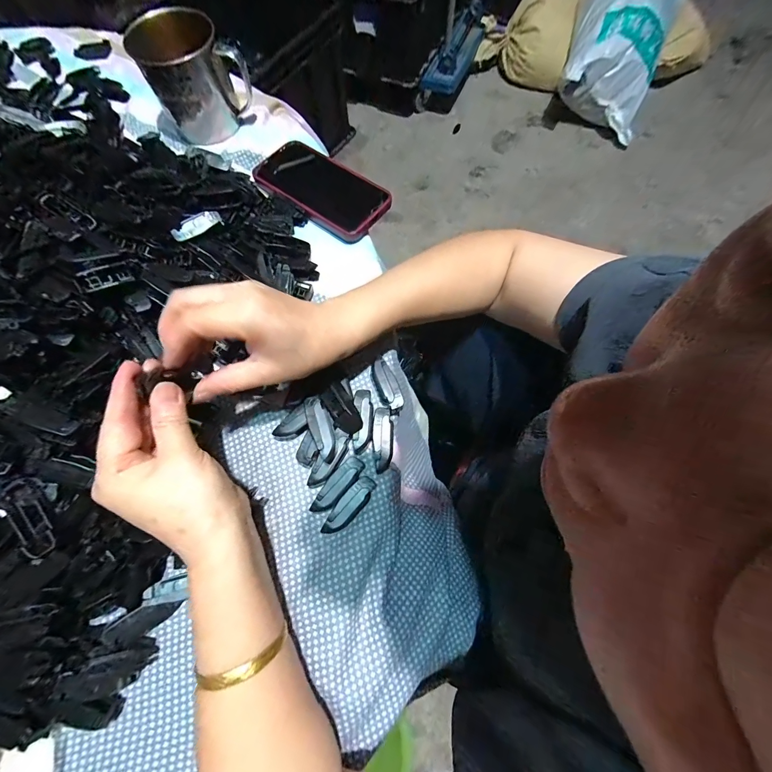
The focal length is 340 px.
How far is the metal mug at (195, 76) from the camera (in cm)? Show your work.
Opposite edges: (148, 11), (232, 136)
True span ≈ 17.8 cm
Span in the image = sqrt((232 - 148)^2 + (136 - 11)^2) = 151 px
Distance from the camera = focal length * true span / span in the image = 340 * 17.8 / 151 = 40.1 cm
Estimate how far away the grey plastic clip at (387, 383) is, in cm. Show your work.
Opposite edges: (375, 361), (399, 412)
True span ≈ 5.2 cm
Span in the image = sqrt((399 - 375)^2 + (412 - 361)^2) = 56 px
Distance from the camera = focal length * true span / span in the image = 340 * 5.2 / 56 = 31.6 cm
